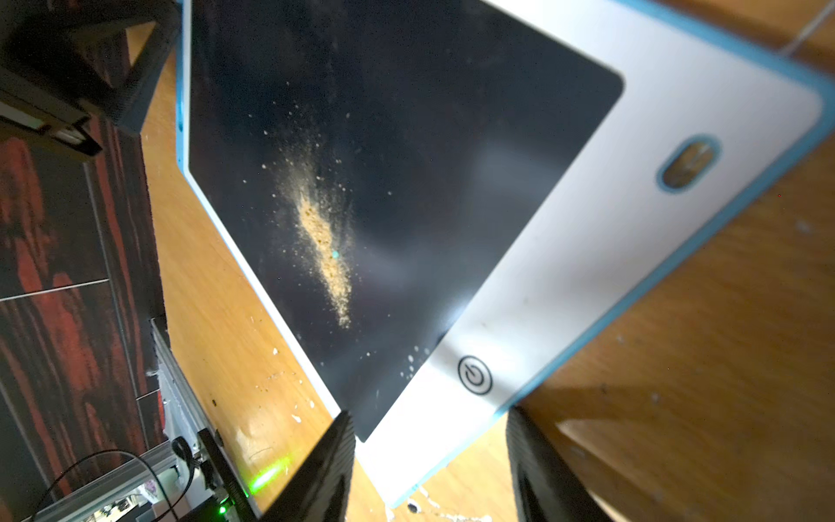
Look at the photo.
How much more must the gripper move forward for its fingers to be level with the round button seen at [474, 372]? Tell me briefly.
0.4 inches from the fingertips.

what's the in-plane offset to the round button seen at [474, 372] from the tool tip's line
Tell me briefly.
You'd go 0.7 inches to the right and 0.5 inches up.

